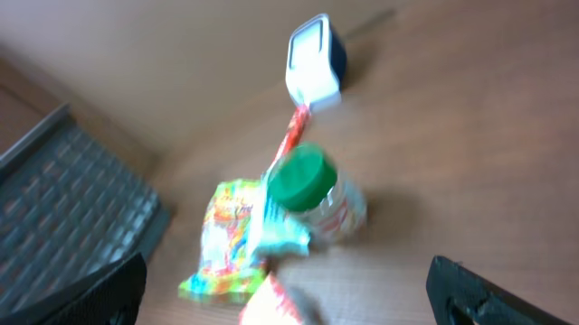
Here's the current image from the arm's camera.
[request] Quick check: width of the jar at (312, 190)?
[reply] 0.056 m.
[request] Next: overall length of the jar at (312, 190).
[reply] 0.098 m.
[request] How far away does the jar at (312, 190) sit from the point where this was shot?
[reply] 0.240 m.
